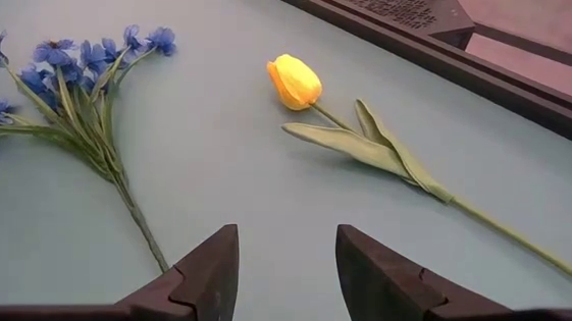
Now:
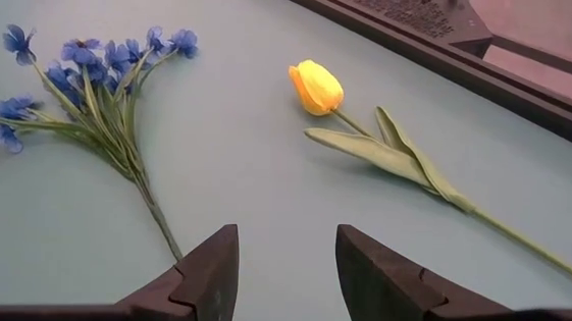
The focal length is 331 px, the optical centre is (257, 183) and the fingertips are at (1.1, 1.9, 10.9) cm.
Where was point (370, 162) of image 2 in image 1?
[349, 155]
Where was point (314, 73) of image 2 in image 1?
[291, 67]
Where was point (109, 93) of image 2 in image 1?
[86, 94]
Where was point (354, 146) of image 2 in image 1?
[332, 139]
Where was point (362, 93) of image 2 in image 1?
[341, 86]
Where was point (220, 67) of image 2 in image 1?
[199, 64]
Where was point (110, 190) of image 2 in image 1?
[89, 192]
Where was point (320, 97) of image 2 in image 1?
[297, 91]
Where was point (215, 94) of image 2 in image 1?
[194, 91]
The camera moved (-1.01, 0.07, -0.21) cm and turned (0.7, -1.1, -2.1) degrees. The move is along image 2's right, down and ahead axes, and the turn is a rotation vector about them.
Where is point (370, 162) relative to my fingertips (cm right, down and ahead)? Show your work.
In image 1: (349, 155)
Lens distortion: small
With the camera's turn undone = (349, 155) rotated by (-0.7, 1.1, 2.1) degrees = (357, 162)
Shift in x = 357 - 370 = -13 px
Pixels from centre = 357 - 257 = 100 px
Depth = (focal length * move right - pixels from centre * move ahead) / shift = (331 * (-1.01) - 100 * (-0.21)) / (-13) = (-334.31 - (-21)) / (-13) = -313.31 / (-13) = 24.1 cm
Right of the camera = (x - centre x) * depth / focal length = (370 - 257) * 24.1 / 331 = 8.2 cm
Down from the camera = (y - centre y) * depth / focal length = (162 - 183) * 24.1 / 331 = -1.5 cm
Offset = (right, down, depth) - fingertips = (8.2, -1.5, 24.1) - (1.1, 1.9, 10.9) = (7.1, -3.4, 13.2) cm
Would the fingertips close on that exact spot? no
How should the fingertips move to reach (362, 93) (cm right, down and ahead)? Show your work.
In image 1: (341, 86)
Lens distortion: small
With the camera's turn undone = (341, 86) rotated by (-0.7, 1.1, 2.1) degrees = (351, 93)
Shift in x = 351 - 362 = -11 px
Pixels from centre = 351 - 257 = 94 px
Depth = (focal length * move right - pixels from centre * move ahead) / shift = (331 * (-1.01) - 94 * (-0.21)) / (-11) = (-334.31 - (-19.74)) / (-11) = -314.57 / (-11) = 28.6 cm
Right of the camera = (x - centre x) * depth / focal length = (362 - 257) * 28.6 / 331 = 9.1 cm
Down from the camera = (y - centre y) * depth / focal length = (93 - 183) * 28.6 / 331 = -7.8 cm
Offset = (right, down, depth) - fingertips = (9.1, -7.8, 28.6) - (1.1, 1.9, 10.9) = (8.0, -9.7, 17.7) cm
Would the fingertips close on that exact spot? no
